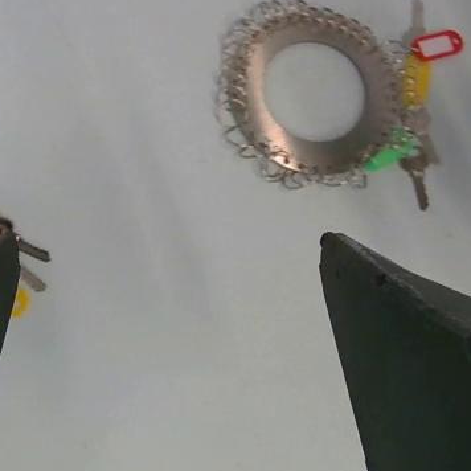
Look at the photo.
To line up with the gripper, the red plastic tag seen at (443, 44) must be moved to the left in this image.
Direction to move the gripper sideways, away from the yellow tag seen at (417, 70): left.
